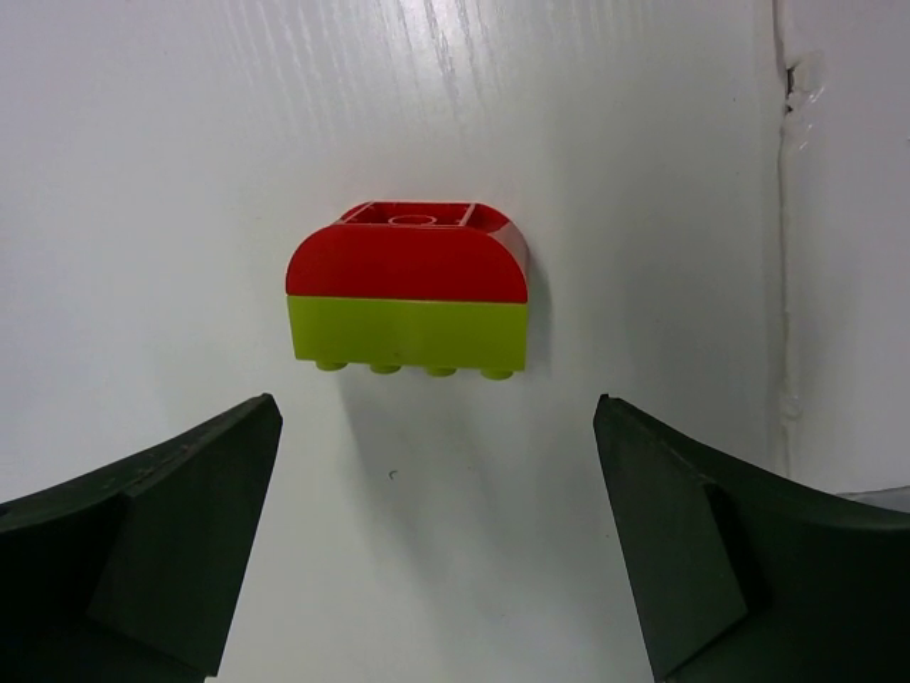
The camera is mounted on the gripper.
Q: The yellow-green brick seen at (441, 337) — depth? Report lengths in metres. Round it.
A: 0.15
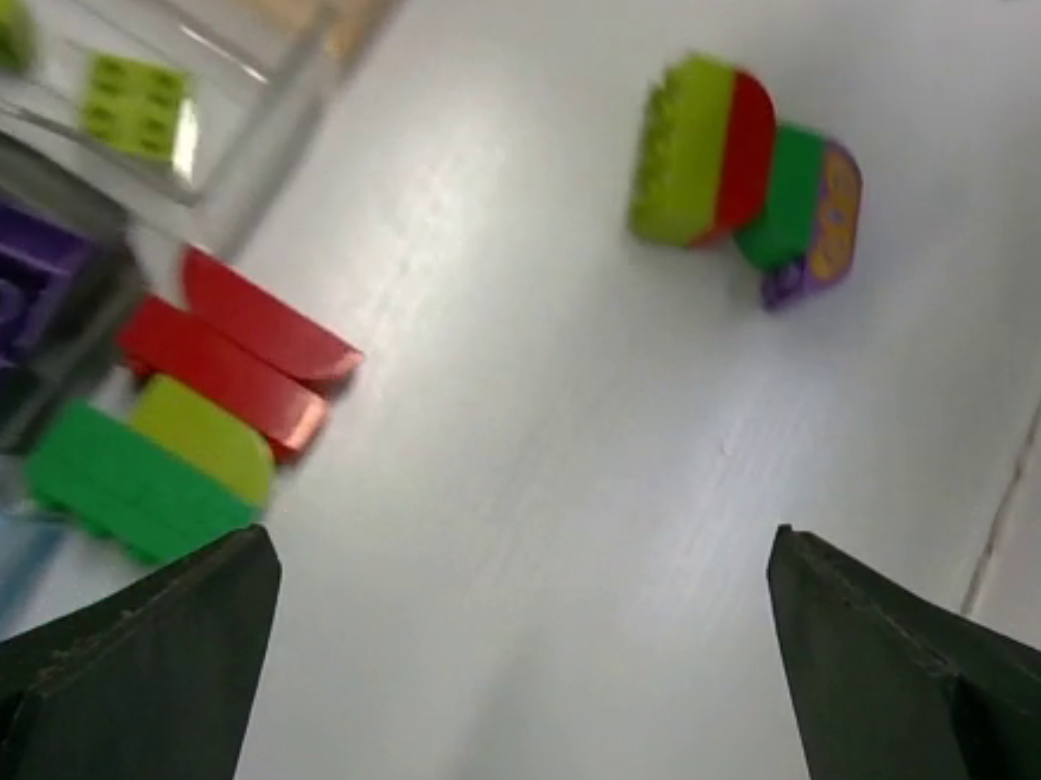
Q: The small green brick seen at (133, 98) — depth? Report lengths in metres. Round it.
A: 0.29
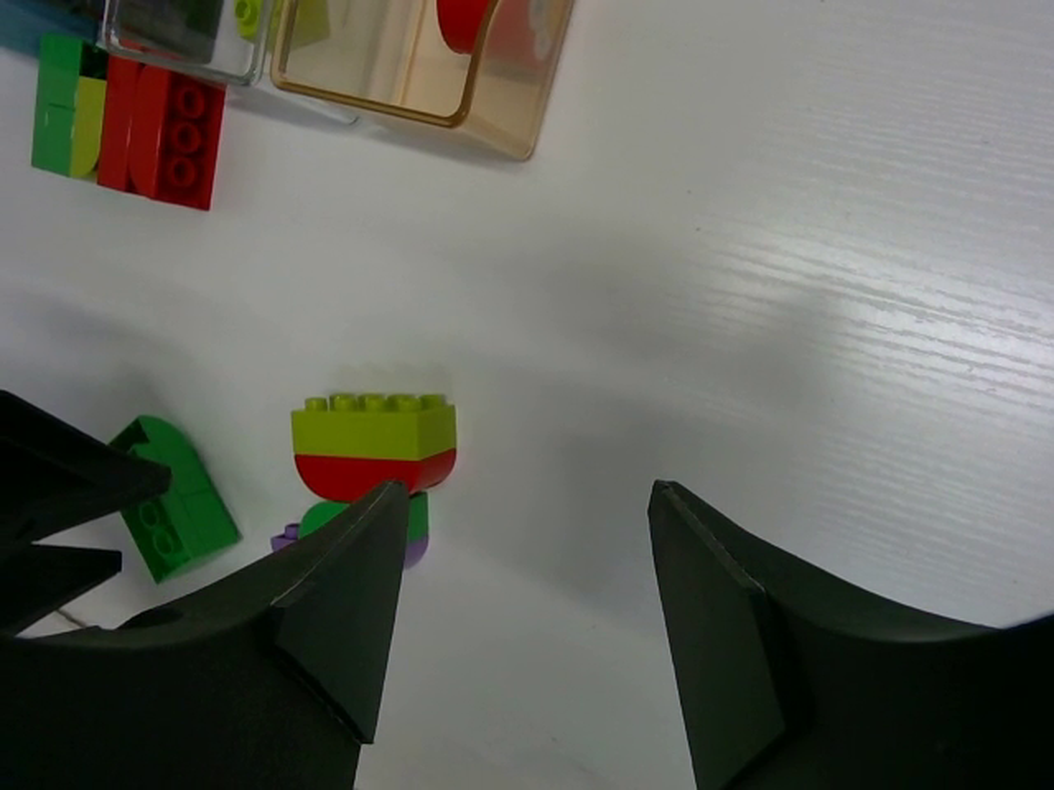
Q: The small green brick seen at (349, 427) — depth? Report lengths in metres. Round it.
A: 0.27
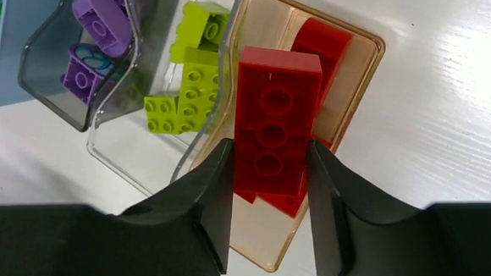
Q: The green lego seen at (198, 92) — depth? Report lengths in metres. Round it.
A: 0.23
